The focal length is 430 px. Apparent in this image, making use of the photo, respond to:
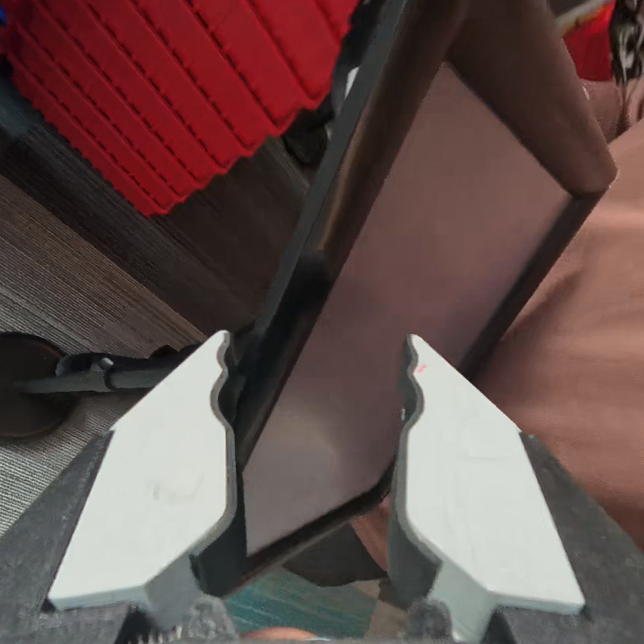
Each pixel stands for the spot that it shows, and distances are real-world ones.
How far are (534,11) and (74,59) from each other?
1.012 m

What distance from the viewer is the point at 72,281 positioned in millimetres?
1059

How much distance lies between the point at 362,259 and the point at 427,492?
0.119 meters

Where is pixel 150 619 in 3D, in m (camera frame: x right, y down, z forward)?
(-0.025, 0.044, 0.058)

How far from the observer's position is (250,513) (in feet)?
0.620

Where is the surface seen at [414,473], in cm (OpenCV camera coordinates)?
(1.8, 2.9, 7.9)

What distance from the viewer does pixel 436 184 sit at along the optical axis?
19.5 cm

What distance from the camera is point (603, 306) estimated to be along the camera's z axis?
12.52 inches

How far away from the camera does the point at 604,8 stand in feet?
5.447

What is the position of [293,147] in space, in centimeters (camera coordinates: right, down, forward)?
(-10.3, -61.4, 164.1)

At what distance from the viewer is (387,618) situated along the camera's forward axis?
5.543 ft

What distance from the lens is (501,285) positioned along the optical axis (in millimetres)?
300

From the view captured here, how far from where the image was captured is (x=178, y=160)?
99.6 centimetres

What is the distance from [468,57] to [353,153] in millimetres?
72

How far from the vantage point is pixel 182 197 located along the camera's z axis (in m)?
1.084
